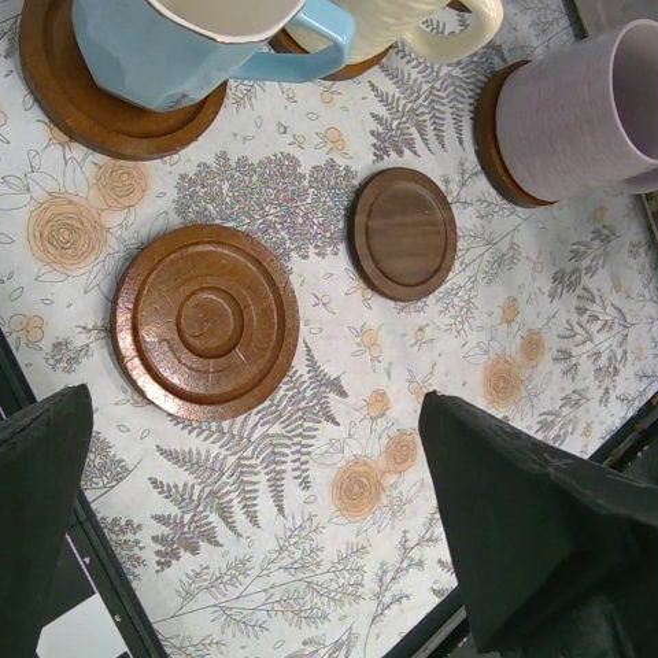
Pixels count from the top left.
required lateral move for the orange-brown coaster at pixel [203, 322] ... left
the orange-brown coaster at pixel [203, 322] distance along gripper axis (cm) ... 14
